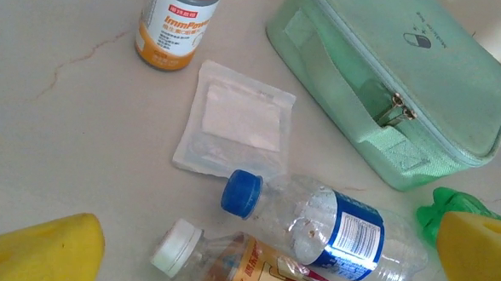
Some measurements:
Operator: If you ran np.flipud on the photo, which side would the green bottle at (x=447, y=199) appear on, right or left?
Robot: right
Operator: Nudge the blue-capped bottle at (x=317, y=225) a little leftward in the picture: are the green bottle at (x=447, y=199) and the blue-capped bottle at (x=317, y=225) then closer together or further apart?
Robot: further apart
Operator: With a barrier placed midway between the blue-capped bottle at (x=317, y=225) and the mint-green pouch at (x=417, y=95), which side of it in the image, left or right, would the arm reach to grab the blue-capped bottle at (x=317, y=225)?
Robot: left
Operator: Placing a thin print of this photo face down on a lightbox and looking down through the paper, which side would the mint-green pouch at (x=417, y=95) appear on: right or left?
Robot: left
